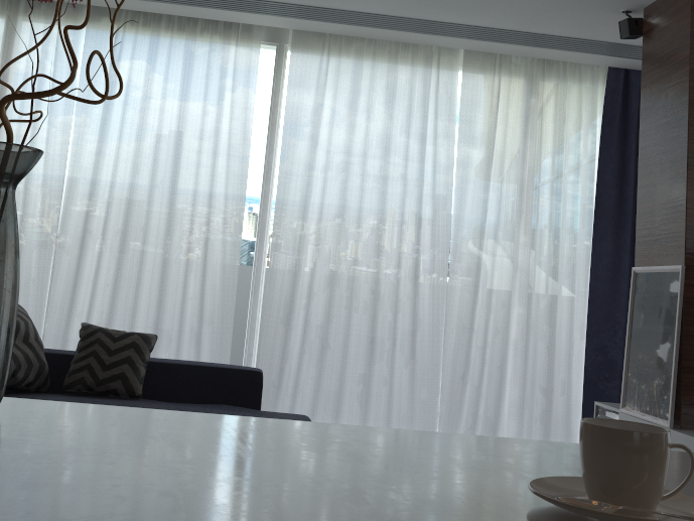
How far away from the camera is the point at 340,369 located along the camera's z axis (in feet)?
18.0

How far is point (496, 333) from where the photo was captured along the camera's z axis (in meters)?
5.66

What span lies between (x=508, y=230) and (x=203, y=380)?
2.14 meters

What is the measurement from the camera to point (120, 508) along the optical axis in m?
0.75

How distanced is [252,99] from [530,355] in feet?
7.72

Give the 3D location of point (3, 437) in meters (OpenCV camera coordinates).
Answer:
(-0.37, 0.19, 0.99)

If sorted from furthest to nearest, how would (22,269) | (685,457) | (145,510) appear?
(22,269)
(685,457)
(145,510)

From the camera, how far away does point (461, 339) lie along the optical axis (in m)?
5.61

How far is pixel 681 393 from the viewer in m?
4.00

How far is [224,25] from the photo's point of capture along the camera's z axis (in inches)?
216

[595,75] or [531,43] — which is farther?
[595,75]

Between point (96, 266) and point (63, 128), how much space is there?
0.87m

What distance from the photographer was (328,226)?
5.56 metres

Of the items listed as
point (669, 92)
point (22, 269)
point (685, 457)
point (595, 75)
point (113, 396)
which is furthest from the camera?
point (595, 75)

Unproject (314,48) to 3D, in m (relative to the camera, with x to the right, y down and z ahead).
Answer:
(-0.20, -1.34, 5.55)

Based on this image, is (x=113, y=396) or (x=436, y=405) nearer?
(x=113, y=396)

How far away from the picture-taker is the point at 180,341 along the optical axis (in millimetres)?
5427

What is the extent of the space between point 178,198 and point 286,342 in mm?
1095

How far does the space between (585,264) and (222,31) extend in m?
2.74

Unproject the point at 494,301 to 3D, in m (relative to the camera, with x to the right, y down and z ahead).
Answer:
(0.92, 0.25, 5.67)

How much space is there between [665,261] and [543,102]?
1835mm

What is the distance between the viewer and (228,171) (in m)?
5.47

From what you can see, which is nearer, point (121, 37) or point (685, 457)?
point (685, 457)
